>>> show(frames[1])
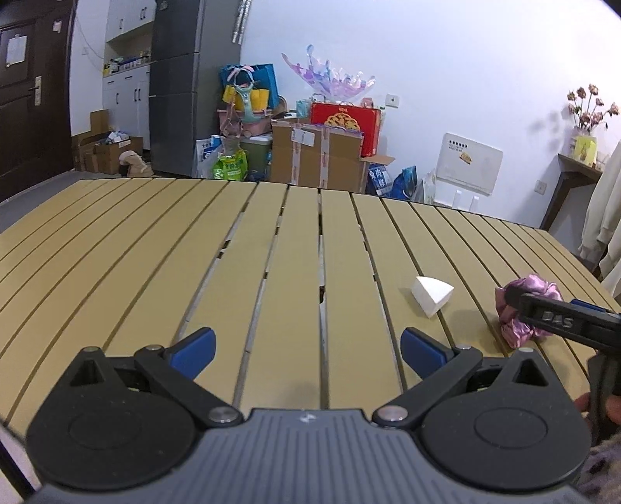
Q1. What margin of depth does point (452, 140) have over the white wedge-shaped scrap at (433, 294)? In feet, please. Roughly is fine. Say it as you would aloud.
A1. Five feet

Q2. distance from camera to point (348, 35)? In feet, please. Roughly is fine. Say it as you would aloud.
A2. Five feet

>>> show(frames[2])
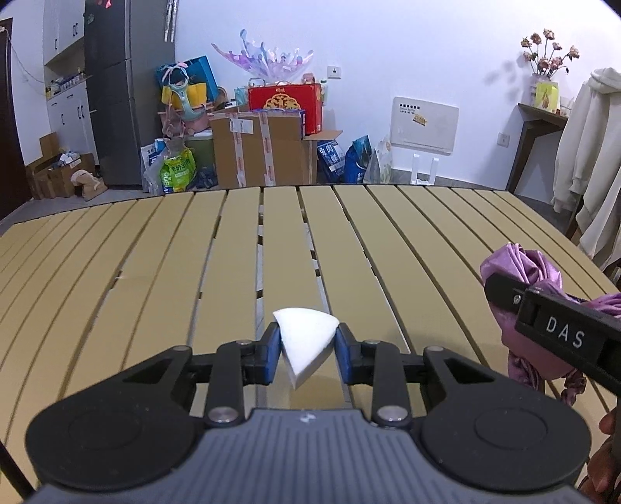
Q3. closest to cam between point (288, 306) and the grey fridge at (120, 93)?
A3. Point (288, 306)

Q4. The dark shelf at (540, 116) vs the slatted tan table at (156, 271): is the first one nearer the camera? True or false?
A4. False

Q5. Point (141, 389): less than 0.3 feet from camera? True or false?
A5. True

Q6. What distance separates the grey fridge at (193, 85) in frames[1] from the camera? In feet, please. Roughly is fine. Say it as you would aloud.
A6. Five feet

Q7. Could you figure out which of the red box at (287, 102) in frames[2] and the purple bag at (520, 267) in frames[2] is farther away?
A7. The red box

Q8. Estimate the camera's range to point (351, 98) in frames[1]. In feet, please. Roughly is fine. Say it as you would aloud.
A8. Six feet

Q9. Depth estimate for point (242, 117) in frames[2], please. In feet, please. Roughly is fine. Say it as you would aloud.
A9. Four feet

